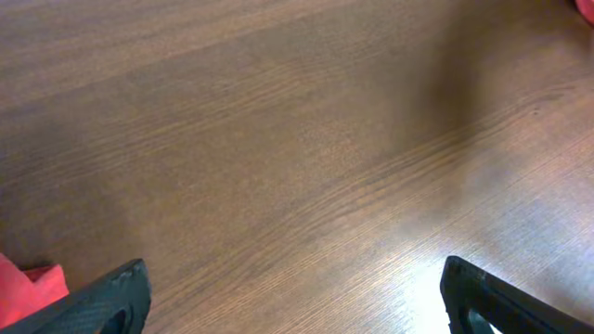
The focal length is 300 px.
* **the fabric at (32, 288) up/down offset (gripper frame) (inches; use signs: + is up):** -4.4
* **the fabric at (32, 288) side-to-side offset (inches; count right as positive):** -8.0
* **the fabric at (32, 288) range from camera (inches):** 9.0
